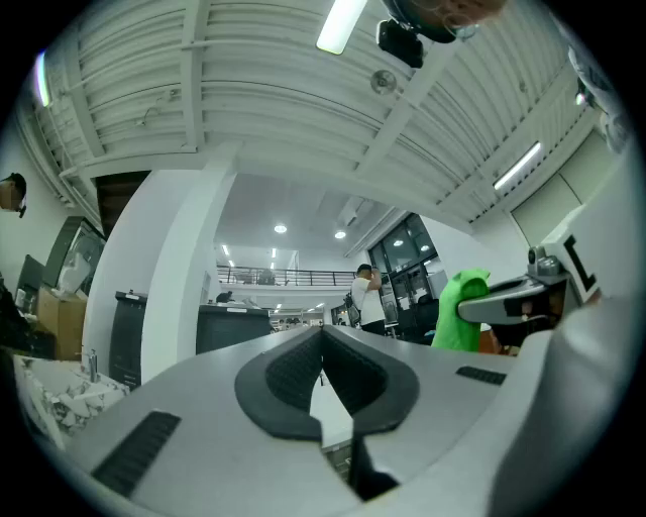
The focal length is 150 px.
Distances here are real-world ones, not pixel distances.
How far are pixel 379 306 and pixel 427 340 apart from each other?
3.739ft

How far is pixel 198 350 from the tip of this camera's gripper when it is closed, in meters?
1.12

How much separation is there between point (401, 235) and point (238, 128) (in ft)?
20.43

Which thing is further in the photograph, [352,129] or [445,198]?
[445,198]

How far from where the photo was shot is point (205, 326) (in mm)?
783

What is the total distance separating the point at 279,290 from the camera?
19.965 ft

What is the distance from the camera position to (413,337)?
85.45 inches

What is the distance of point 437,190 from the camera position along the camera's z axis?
7.017 feet

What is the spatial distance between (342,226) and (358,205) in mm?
1274

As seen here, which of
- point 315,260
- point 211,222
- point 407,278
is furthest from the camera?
point 315,260

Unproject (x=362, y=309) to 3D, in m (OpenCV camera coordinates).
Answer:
(0.529, 0.703, 1.794)

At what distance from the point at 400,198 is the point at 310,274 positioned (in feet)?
18.01

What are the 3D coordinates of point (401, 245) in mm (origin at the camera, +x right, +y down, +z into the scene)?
(3282, -302, 5745)

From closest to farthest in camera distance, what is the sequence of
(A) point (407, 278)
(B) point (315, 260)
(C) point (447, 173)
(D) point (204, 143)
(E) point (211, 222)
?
(E) point (211, 222) < (D) point (204, 143) < (C) point (447, 173) < (A) point (407, 278) < (B) point (315, 260)

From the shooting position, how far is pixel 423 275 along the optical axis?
470.0 centimetres

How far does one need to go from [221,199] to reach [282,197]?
381.3cm

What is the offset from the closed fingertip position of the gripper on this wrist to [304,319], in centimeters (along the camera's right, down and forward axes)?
(-66.7, 266.7, 579.6)

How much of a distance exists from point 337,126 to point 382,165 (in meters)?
0.79

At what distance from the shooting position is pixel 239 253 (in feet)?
19.51

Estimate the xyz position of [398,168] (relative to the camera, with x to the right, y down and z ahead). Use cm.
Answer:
(106.0, -116.3, 178.3)

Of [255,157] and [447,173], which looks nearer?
[255,157]

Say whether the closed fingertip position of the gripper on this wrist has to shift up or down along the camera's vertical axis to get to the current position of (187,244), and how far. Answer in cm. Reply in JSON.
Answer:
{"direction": "up", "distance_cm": 10.0}

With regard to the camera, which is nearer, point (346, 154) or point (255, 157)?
point (255, 157)

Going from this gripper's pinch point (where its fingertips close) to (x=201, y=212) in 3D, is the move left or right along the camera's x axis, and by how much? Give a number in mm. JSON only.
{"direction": "left", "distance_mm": 761}

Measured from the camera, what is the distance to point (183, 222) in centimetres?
72.8

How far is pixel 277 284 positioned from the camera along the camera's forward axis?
20.400ft

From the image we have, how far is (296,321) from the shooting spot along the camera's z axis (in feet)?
18.64
